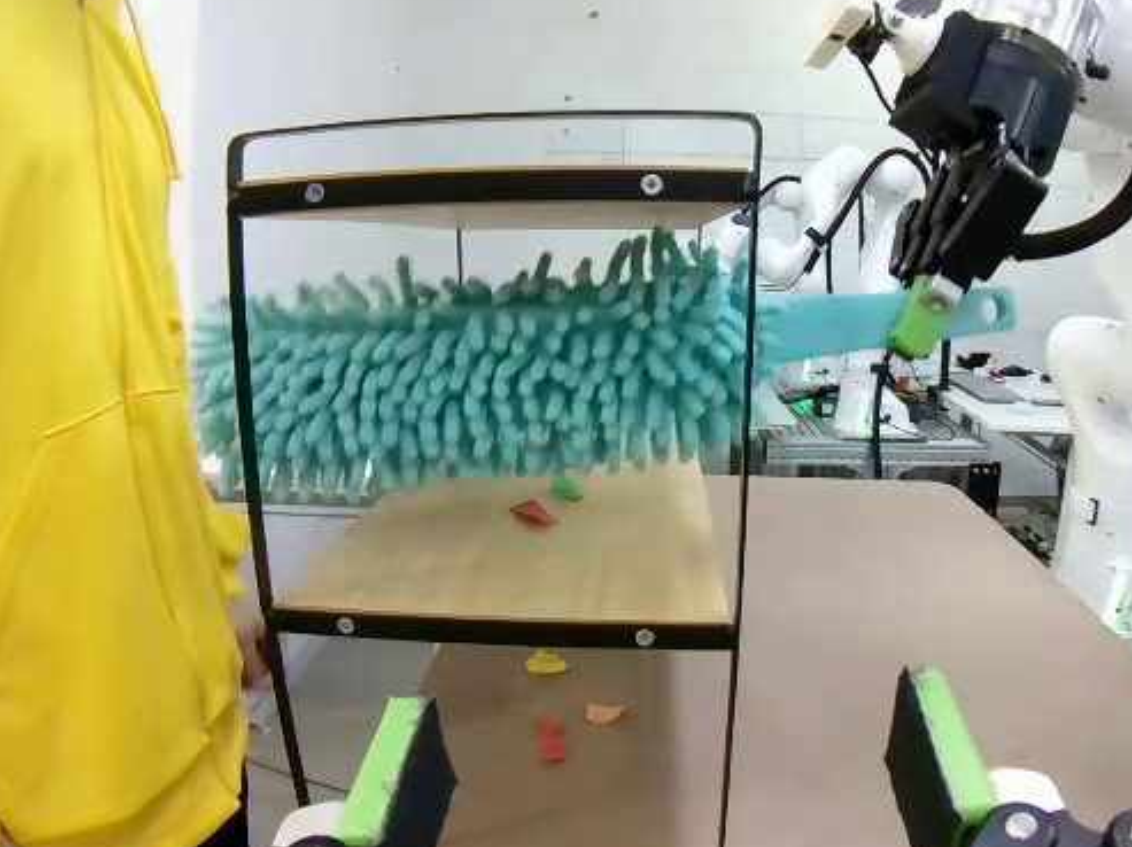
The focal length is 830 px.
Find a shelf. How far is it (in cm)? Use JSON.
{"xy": [510, 556], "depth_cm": 39.9}
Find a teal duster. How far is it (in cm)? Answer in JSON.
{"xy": [476, 373], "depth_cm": 33.0}
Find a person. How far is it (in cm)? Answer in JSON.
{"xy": [28, 464], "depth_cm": 37.7}
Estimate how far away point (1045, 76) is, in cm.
32.6
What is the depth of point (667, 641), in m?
0.336
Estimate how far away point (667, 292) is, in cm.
32.7
